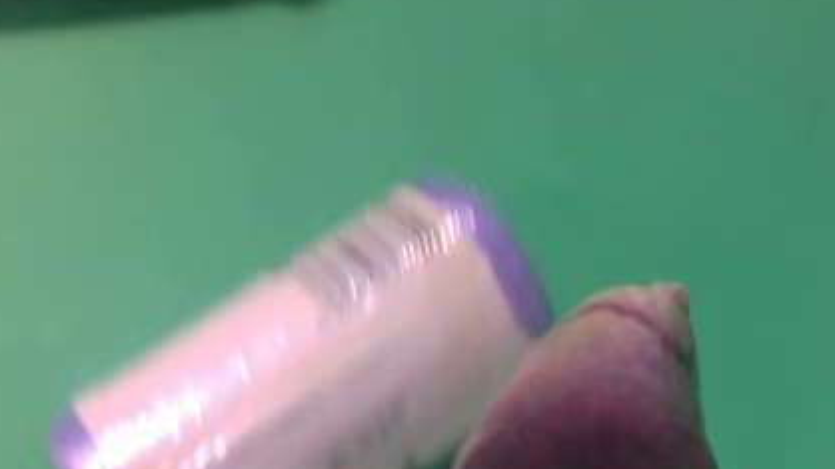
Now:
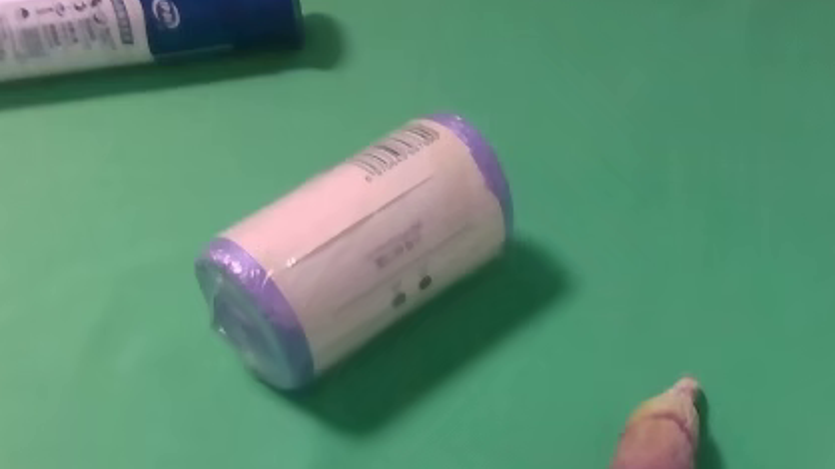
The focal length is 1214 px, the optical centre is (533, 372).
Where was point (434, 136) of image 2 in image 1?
[433, 237]
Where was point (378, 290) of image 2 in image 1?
out of view
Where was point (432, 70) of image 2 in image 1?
[457, 19]
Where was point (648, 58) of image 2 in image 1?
[779, 16]
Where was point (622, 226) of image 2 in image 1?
[721, 330]
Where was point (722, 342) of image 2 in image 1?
out of view
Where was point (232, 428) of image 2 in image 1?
out of view
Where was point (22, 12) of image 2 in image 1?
out of view
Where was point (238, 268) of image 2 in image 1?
out of view
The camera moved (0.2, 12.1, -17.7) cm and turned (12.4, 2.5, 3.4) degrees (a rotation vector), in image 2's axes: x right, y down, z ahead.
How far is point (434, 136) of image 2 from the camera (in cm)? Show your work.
Same point in image 1: (433, 237)
Lens distortion: small
With the camera's turn undone = (433, 237) rotated by (-12.4, -2.5, -3.4) degrees = (379, 508)
Parallax in y = 508 − 136 = 372 px
Pixels from centre = 508 − 372 = 136 px
Depth = (focal length × move down − pixels from centre × move ahead) ÷ parallax = (1214 × 12.1 − 136 × (-17.7)) ÷ 372 = (14689.4 − (-2407.2)) ÷ 372 = 17096.6 ÷ 372 = 46.0 cm
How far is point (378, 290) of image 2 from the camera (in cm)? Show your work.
Same point in image 1: out of view, so can't triangulate
Depth ≈ 44.0 cm
